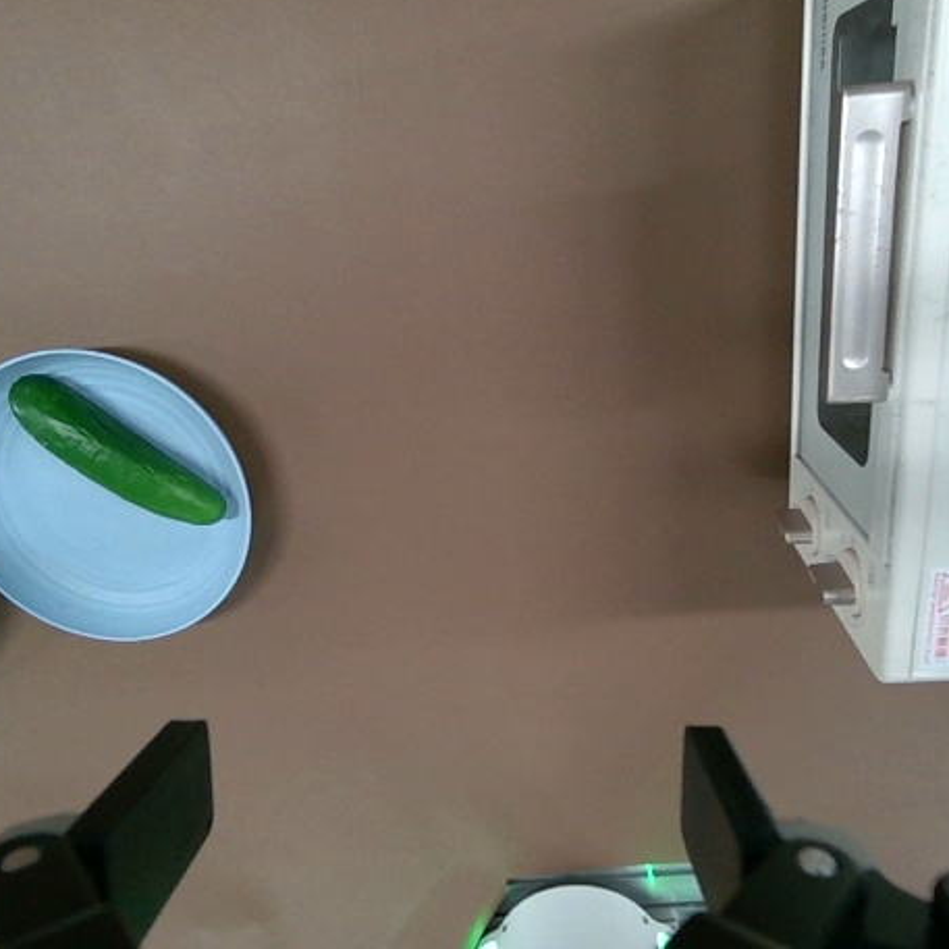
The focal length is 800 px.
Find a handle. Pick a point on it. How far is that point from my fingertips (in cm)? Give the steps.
Where the fingertips would meet: pixel (461, 726), depth ~ 15.5 cm
Handle: pixel (873, 109), depth ~ 31.9 cm
Forward = object depth - fingertip depth = 31.9 - 15.5 = 16.4 cm
Right of the fingertips ~ 15.5 cm
Down from the fingertips ~ -19.1 cm
Straight-line distance = sqrt(forward**2 + right**2 + down**2) = sqrt(16.4**2 + 15.5**2 + (-19.1)**2) = 29.6 cm
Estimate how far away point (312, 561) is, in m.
0.610
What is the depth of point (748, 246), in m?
0.523
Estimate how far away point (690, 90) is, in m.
0.493
